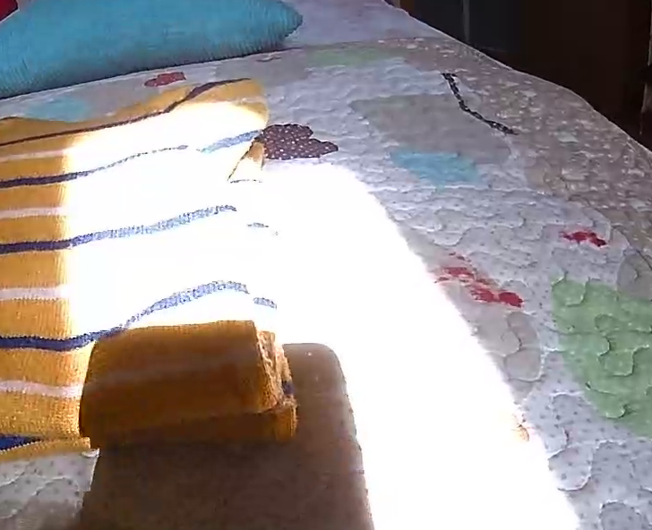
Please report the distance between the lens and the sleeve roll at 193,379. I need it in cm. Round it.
15 centimetres
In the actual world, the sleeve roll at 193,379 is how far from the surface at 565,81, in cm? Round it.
307 centimetres
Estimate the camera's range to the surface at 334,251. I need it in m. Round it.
0.26 metres
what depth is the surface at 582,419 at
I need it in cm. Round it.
18 centimetres
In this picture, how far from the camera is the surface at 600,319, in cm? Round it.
23 centimetres
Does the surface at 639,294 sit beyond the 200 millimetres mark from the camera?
yes
